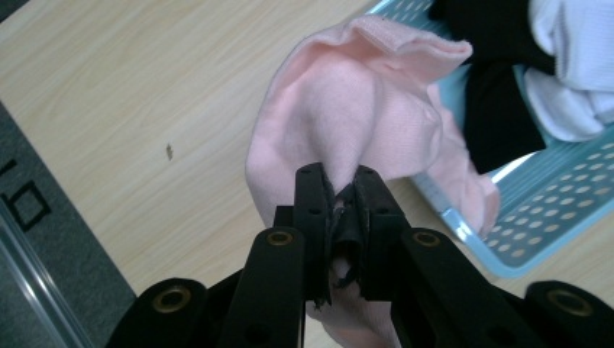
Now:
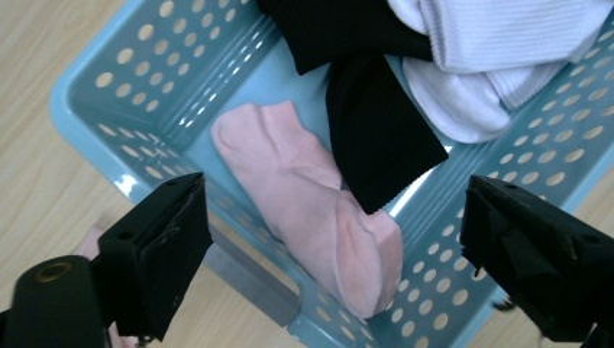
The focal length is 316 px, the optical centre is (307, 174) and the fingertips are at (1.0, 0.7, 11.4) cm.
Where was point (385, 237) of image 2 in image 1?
[489, 193]
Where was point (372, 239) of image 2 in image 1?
[481, 191]
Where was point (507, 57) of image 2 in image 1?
[611, 83]
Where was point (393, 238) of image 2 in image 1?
[494, 195]
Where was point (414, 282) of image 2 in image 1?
[507, 226]
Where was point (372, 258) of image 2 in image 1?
[480, 202]
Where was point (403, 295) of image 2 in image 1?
[496, 233]
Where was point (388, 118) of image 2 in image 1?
[506, 111]
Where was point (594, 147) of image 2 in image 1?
out of view
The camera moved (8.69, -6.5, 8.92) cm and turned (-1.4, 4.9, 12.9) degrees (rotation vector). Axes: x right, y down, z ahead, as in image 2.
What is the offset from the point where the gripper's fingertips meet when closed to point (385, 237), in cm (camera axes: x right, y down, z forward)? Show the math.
Match in image 1: (489, 193)
Lens distortion: small
Without the rotation = (489, 193) rotated by (1.4, -4.9, -12.9) degrees = (454, 148)
Parallax in y = 148 - 237 = -89 px
Pixels from centre = 148 - 174 = -26 px
Depth = (focal length · move down - pixels from centre · move ahead) / parallax = (316 · (-6.5) - (-26) · 8.92) / (-89) = (-2054 - (-231.92)) / (-89) = -1822.08 / (-89) = 20.5 cm
Right of the camera = (x - centre x) · depth / focal length = (385 - 307) · 20.5 / 316 = 5.1 cm
Down from the camera = (y - centre y) · depth / focal length = (237 - 174) · 20.5 / 316 = 4.1 cm
From the fingertips = (right, down, depth) - fingertips = (5.1, 4.1, 20.5) - (1.0, 0.7, 11.4) = (4.1, 3.4, 9.1) cm
If I closed now, would that point be between the fingertips? no
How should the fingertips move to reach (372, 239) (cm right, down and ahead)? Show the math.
Match in image 1: (481, 191)
Lens distortion: small
Without the rotation = (481, 191) rotated by (1.4, -4.9, -12.9) degrees = (446, 148)
Parallax in y = 148 - 239 = -91 px
Pixels from centre = 148 - 174 = -26 px
Depth = (focal length · move down - pixels from centre · move ahead) / parallax = (316 · (-6.5) - (-26) · 8.92) / (-91) = (-2054 - (-231.92)) / (-91) = -1822.08 / (-91) = 20.0 cm
Right of the camera = (x - centre x) · depth / focal length = (372 - 307) · 20.0 / 316 = 4.1 cm
Down from the camera = (y - centre y) · depth / focal length = (239 - 174) · 20.0 / 316 = 4.1 cm
From the fingertips = (right, down, depth) - fingertips = (4.1, 4.1, 20.0) - (1.0, 0.7, 11.4) = (3.1, 3.4, 8.6) cm
If I closed now, would that point be between the fingertips? no
